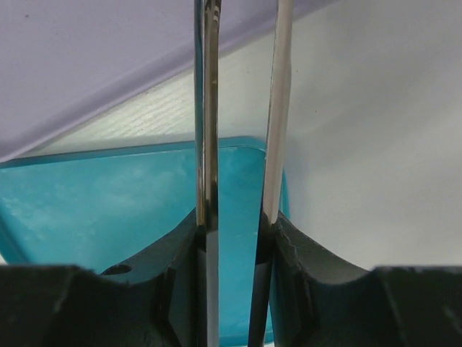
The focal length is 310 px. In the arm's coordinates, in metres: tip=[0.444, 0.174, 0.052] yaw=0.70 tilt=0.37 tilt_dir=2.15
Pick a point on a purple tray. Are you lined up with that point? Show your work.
Purple tray: pixel (43, 61)
Spot straight below the gripper: (233, 171)
Offset right in the image ≈ -0.090 m
Offset up in the image ≈ 0.062 m
Image right, in the arm's axes = (cos(yaw), sin(yaw)) = (cos(0.70), sin(0.70)) = (0.765, 0.644)
Image up, in the arm's axes = (-sin(yaw), cos(yaw)) = (-0.644, 0.765)
Move = offset right × image right + offset up × image up = -0.090 × (0.765, 0.644) + 0.062 × (-0.644, 0.765) = (-0.109, -0.011) m
Target = tip + move = (0.444, 0.174) + (-0.109, -0.011) = (0.335, 0.163) m
Distance to move = √((-0.109)² + (-0.011)²) = 0.110 m
Lined up (within 0.02 m)? 0.110 ≥ 0.02, so no
